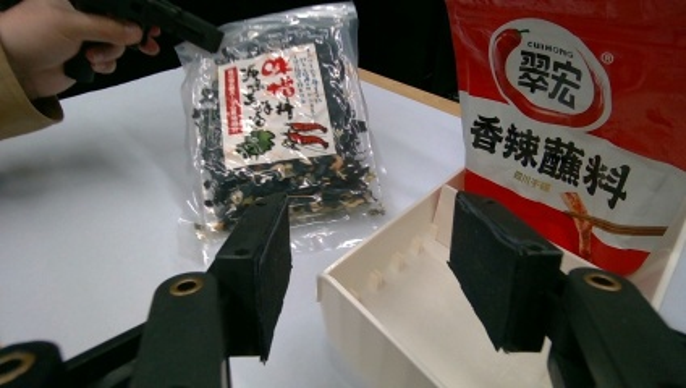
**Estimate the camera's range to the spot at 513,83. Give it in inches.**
8.8 in

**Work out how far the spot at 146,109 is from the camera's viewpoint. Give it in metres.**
0.506 m

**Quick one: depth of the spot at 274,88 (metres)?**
0.340 m

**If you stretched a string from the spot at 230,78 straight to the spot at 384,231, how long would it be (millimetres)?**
221 mm

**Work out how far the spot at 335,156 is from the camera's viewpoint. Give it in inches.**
12.7 in

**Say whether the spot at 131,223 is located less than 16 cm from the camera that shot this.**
nope

